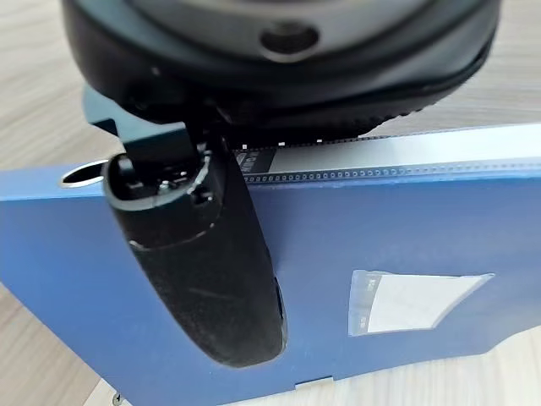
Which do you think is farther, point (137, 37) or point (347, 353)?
point (347, 353)

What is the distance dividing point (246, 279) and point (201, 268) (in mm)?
13

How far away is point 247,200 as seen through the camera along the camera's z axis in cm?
6.5

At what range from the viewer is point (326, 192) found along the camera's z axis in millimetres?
81

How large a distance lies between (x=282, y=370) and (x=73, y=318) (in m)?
0.127

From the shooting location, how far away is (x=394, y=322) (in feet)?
0.466

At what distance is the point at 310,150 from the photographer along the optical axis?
3.49 inches

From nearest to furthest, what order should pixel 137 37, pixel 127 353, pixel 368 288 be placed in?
pixel 137 37, pixel 368 288, pixel 127 353

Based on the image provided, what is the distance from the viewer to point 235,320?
2.85 inches

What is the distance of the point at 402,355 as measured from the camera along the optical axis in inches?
6.78

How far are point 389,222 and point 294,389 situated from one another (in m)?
0.166

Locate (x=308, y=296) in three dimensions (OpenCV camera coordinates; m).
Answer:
(0.018, 0.039, 0.118)

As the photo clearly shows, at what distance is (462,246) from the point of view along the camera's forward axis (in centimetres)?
10.3

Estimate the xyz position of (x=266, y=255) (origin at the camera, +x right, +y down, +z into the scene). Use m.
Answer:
(-0.001, 0.013, 0.074)

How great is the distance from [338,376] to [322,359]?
0.117 feet

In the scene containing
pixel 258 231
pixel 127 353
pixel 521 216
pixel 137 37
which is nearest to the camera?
pixel 137 37

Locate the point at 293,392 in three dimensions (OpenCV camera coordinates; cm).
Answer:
(1.9, 13.5, 19.2)

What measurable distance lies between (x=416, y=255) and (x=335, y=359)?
0.344ft

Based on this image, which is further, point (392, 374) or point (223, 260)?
point (392, 374)

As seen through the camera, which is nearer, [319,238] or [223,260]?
[223,260]

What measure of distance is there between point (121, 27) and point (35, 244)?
9.4cm

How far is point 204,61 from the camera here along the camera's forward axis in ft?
0.154

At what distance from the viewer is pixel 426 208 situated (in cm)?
8.8
